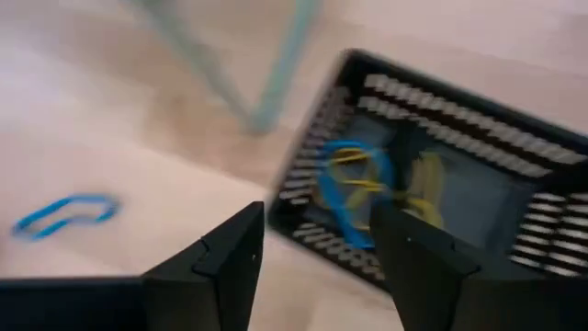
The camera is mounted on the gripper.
I'm trying to figure out if the point at [105, 51] or the point at [240, 172] is closer to the camera. Which?
Answer: point at [240, 172]
I'm trying to figure out if the point at [495, 14] or the point at [543, 177] is closer to the camera. Which?
Answer: point at [543, 177]
What depth would a depth sensor at the camera report for the point at [156, 217] (centimetres)? Number only.
Answer: 22.2
Checking: how far is the point at [379, 192] from my camera right now (centimetres)? Number only.
Answer: 20.1
